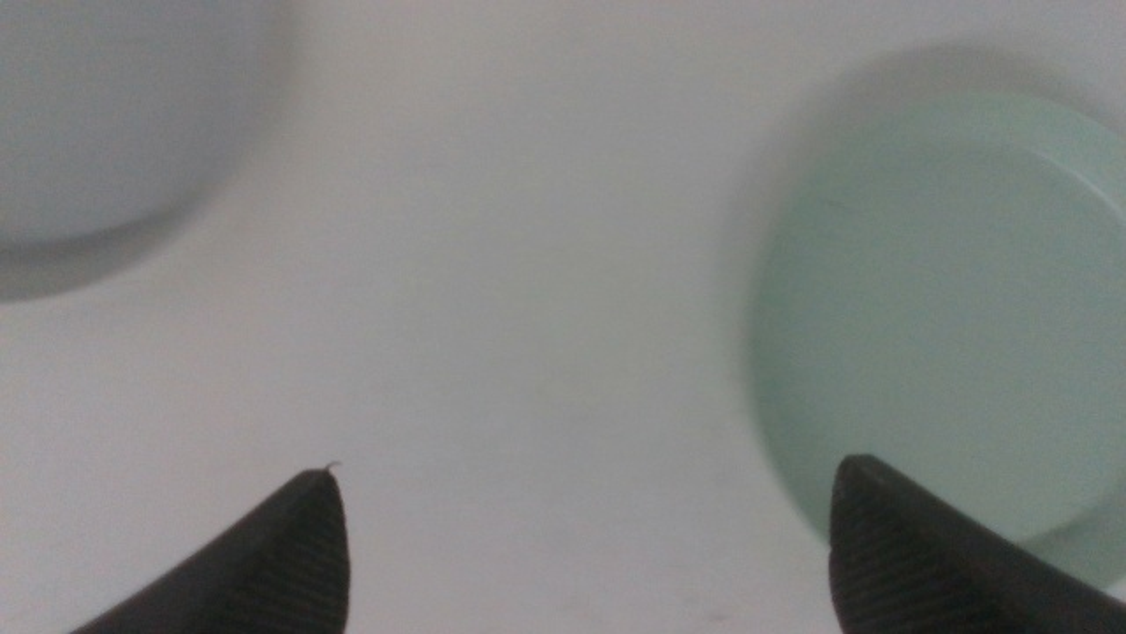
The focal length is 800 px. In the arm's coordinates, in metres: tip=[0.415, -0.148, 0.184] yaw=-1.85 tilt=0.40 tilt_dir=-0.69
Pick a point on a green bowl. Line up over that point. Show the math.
Green bowl: pixel (952, 317)
Where the gripper would land: (501, 406)
Gap right in the image: about 0.172 m
Gap up in the image: about 0.027 m
Image right, in the arm's axes = (cos(yaw), sin(yaw)) = (cos(-1.85), sin(-1.85)) = (-0.276, -0.961)
Image up, in the arm's axes = (-sin(yaw), cos(yaw)) = (0.961, -0.276)
Move = gap right * image right + gap up * image up = 0.172 * (-0.276, -0.961) + 0.027 * (0.961, -0.276) = (-0.022, -0.173) m
Goal = tip + move = (0.415, -0.148) + (-0.022, -0.173) = (0.393, -0.321) m
Length of the move = sqrt((-0.022)^2 + (-0.173)^2) = 0.174 m
Lined up before the move (within 0.02 m)? 0.174 >= 0.02, so no
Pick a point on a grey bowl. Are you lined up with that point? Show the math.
Grey bowl: pixel (106, 122)
Where the gripper would land: (501, 406)
Gap right in the image: about -0.130 m
Gap up in the image: about 0.100 m
Image right, in the arm's axes = (cos(yaw), sin(yaw)) = (cos(-1.85), sin(-1.85)) = (-0.276, -0.961)
Image up, in the arm's axes = (-sin(yaw), cos(yaw)) = (0.961, -0.276)
Move = gap right * image right + gap up * image up = -0.130 * (-0.276, -0.961) + 0.100 * (0.961, -0.276) = (0.132, 0.097) m
Goal = tip + move = (0.415, -0.148) + (0.132, 0.097) = (0.547, -0.051) m
Length of the move = sqrt(0.132^2 + 0.097^2) = 0.164 m
Lined up (within 0.02 m)? 0.164 >= 0.02, so no
